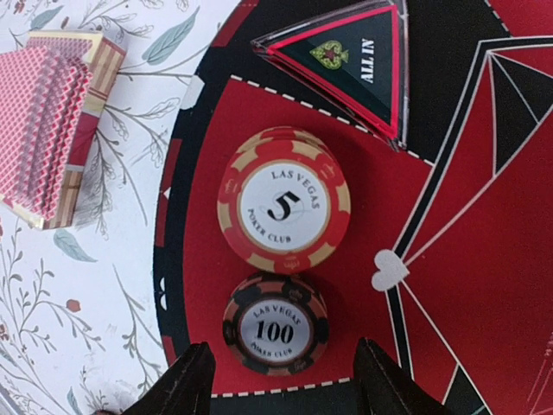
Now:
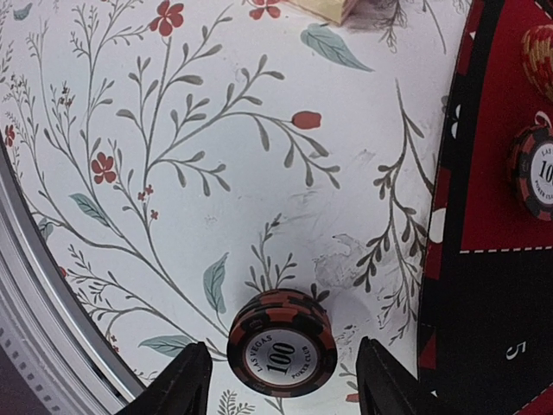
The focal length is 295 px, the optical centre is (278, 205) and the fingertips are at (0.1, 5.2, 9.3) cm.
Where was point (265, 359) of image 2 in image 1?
out of view
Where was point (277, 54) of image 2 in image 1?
[47, 256]
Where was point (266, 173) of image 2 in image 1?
[67, 340]
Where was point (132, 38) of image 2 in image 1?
out of view
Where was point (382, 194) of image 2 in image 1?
[131, 354]
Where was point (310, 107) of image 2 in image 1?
[72, 296]
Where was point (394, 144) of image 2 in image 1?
[126, 319]
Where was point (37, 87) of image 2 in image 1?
out of view
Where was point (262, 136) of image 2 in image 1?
[57, 317]
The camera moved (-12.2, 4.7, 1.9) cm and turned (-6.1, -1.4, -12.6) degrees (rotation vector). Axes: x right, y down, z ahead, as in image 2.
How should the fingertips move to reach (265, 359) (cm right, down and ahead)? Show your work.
Same point in image 1: out of view, so can't triangulate
Depth by eye ≈ 9.4 cm
Right of the camera ≈ -0.4 cm
Down from the camera ≈ 5.4 cm
From the fingertips = (right, down, depth) - fingertips = (-0.4, 5.4, 9.4) - (0.1, 5.2, 9.3) = (-0.5, 0.2, 0.1) cm
If I closed now, would that point be between the fingertips? yes
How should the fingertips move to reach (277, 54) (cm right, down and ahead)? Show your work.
Same point in image 1: (47, 256)
Lens distortion: too large to triangulate
Depth by eye ≈ 10.8 cm
Right of the camera ≈ 0.0 cm
Down from the camera ≈ -6.1 cm
From the fingertips = (right, down, depth) - fingertips = (0.0, -6.1, 10.8) - (0.1, 5.2, 9.3) = (-0.1, -11.3, 1.5) cm
If I closed now, would that point be between the fingertips? no
